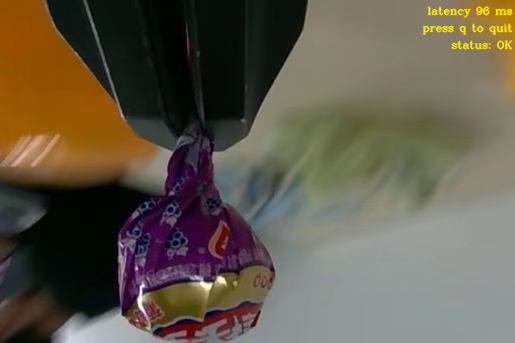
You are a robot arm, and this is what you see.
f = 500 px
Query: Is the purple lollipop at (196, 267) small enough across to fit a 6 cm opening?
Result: Yes
